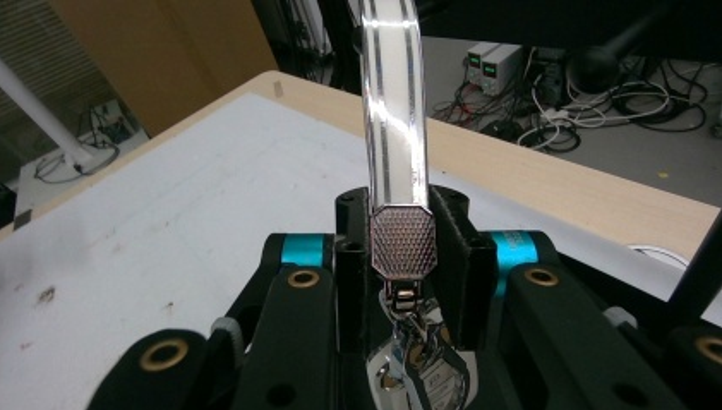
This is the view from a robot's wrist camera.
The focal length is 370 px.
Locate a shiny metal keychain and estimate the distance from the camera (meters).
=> 391,162, 0.09 m
